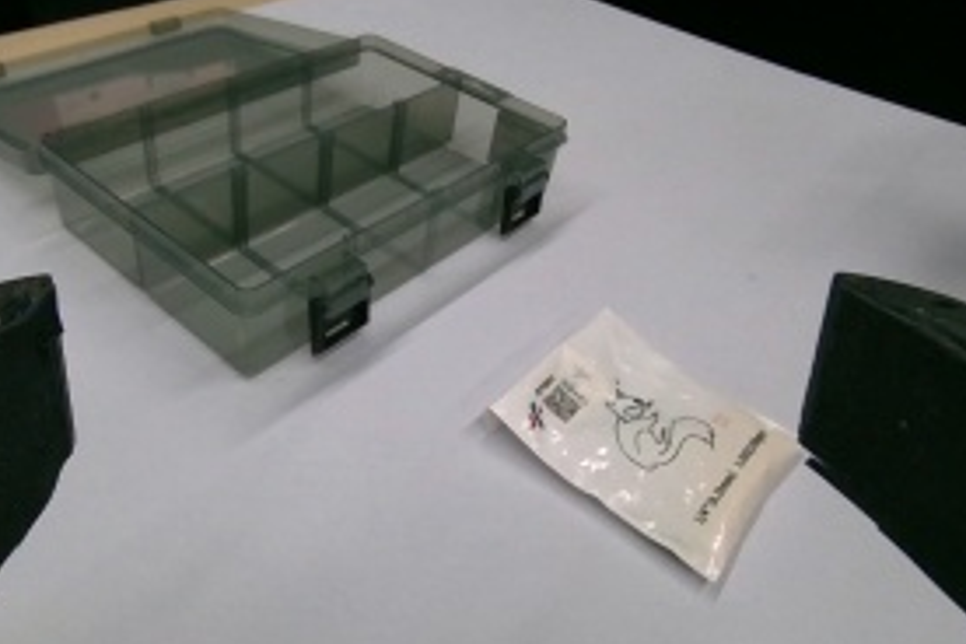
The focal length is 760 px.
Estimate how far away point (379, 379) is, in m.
0.273
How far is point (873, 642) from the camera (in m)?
0.215
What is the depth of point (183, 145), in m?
0.355
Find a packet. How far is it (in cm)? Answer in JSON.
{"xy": [684, 463], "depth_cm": 24.9}
